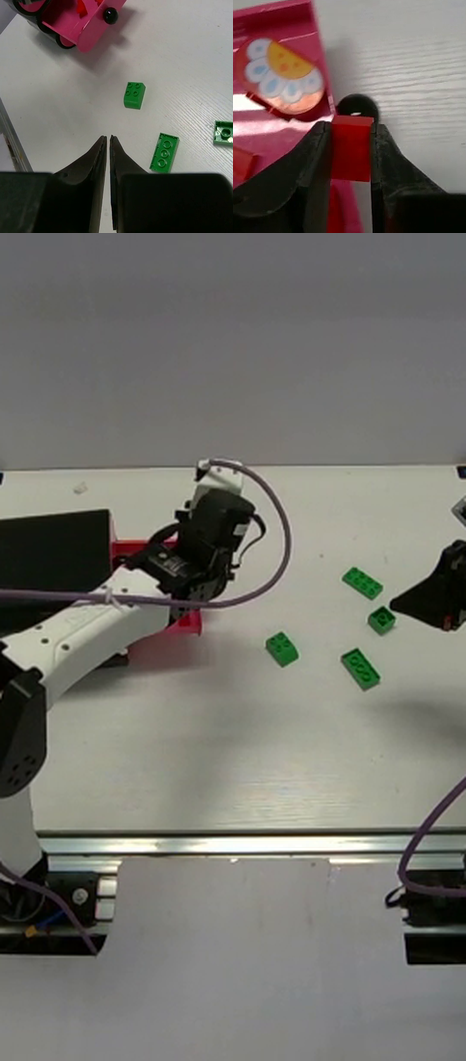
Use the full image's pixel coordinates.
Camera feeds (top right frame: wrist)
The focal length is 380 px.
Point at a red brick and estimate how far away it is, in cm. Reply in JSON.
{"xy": [351, 155], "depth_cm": 13.7}
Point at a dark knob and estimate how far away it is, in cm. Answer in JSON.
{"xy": [356, 108], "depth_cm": 24.7}
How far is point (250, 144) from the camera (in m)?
0.262
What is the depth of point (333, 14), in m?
0.341
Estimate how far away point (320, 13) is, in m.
0.343
